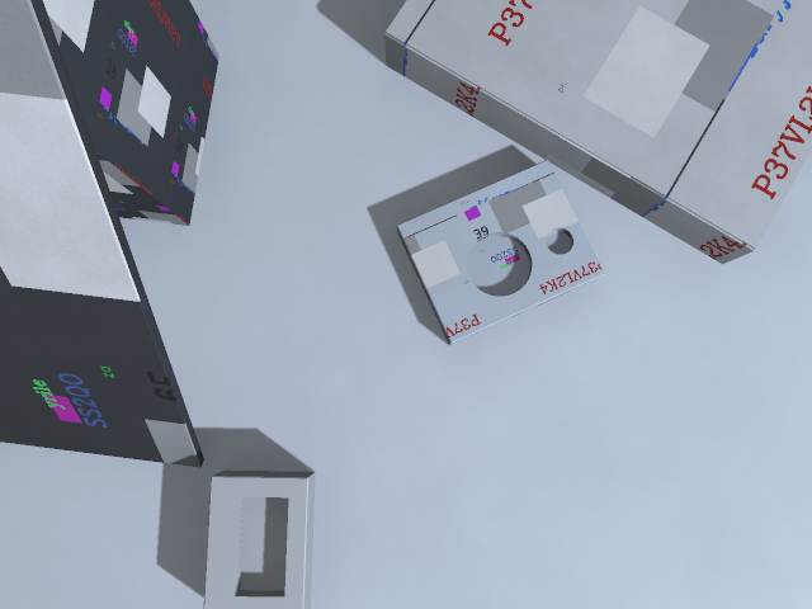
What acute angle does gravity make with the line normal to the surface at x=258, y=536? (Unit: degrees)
0 deg
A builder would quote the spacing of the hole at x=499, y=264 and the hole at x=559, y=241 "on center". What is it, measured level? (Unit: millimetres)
31 millimetres
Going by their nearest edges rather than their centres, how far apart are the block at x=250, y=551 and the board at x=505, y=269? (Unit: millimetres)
87 millimetres
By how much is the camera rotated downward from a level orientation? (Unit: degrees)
82 deg
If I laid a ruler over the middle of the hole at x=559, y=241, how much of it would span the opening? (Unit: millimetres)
13 millimetres
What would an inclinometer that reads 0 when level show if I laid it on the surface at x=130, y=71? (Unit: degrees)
90 deg
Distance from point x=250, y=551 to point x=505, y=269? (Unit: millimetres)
173 millimetres
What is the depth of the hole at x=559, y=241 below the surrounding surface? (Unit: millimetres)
5 millimetres
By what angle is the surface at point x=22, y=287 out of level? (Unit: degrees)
58 deg
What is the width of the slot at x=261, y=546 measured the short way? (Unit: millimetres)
21 millimetres
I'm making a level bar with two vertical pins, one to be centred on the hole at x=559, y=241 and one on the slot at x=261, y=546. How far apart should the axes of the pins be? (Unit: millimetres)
191 millimetres
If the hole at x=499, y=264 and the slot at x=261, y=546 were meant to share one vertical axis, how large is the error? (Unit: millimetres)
164 millimetres
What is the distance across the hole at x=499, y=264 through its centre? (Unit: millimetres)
31 millimetres
